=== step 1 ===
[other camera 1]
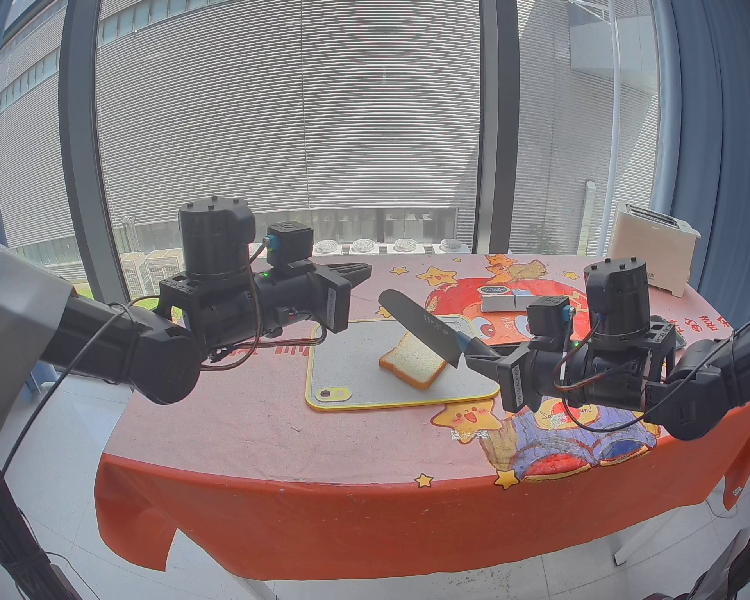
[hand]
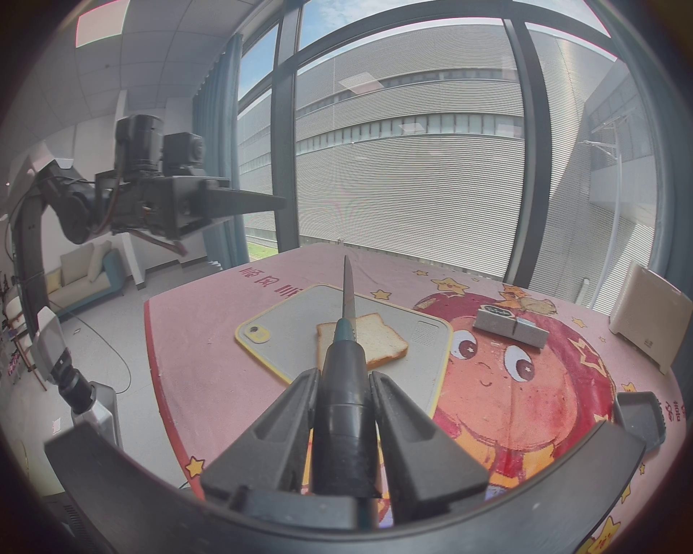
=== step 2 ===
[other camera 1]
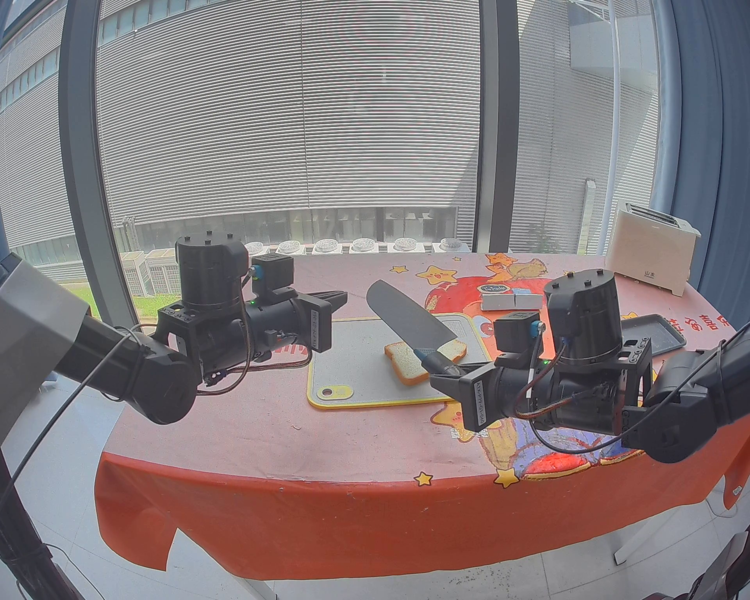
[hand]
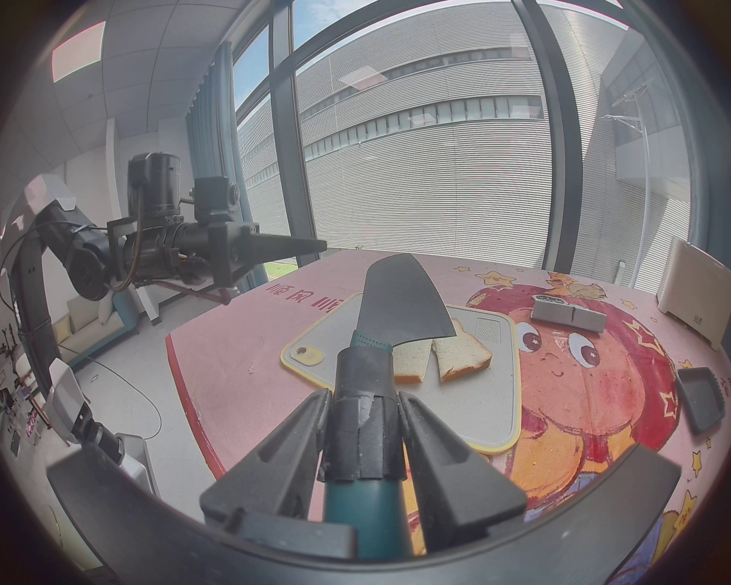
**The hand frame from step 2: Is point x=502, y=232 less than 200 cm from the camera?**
yes

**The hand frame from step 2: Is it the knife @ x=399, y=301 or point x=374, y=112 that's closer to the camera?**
the knife @ x=399, y=301

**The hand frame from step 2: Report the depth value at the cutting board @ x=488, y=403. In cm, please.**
13.8 cm

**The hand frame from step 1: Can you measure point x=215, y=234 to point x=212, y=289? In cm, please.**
196.7 cm

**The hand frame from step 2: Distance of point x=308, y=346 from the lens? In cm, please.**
23.4 cm

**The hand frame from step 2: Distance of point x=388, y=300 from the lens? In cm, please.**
14.4 cm

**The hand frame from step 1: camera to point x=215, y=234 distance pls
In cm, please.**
182.7 cm

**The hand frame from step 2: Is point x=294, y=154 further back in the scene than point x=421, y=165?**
yes

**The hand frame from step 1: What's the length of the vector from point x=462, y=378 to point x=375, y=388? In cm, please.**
16.3 cm

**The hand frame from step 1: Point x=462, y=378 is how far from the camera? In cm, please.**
16.9 cm

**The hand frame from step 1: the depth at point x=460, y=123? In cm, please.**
58.5 cm

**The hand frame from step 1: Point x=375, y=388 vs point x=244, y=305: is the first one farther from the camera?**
no

